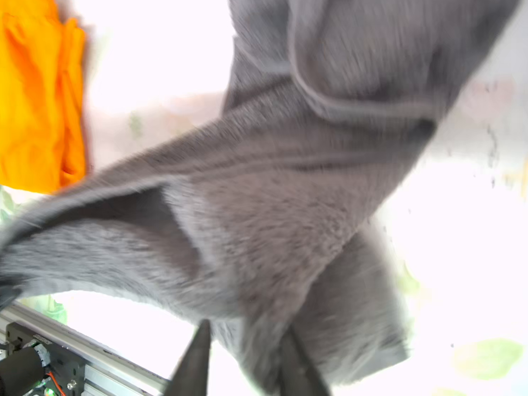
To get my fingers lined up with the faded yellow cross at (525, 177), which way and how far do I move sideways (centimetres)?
22.2 centimetres right, more or less.
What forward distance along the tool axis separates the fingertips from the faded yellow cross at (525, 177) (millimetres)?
Roughly 108 millimetres.
